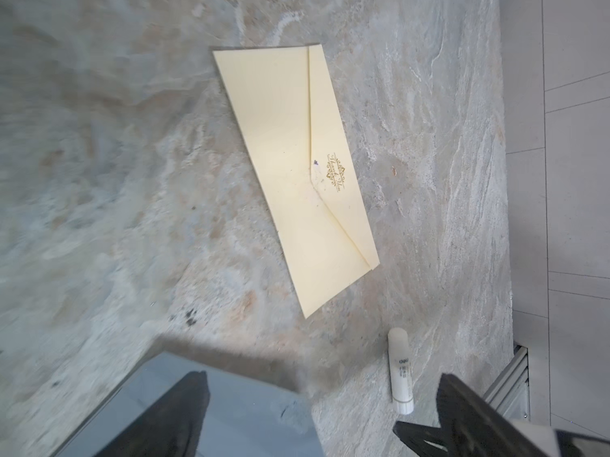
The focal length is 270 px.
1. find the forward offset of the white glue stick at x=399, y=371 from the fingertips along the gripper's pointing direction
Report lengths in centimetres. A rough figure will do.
The white glue stick at x=399, y=371: 15 centimetres.
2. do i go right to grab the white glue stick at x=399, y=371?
Yes
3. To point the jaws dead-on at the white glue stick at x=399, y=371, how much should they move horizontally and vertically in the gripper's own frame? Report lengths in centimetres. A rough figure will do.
The gripper should go 9 centimetres right and 20 centimetres down.
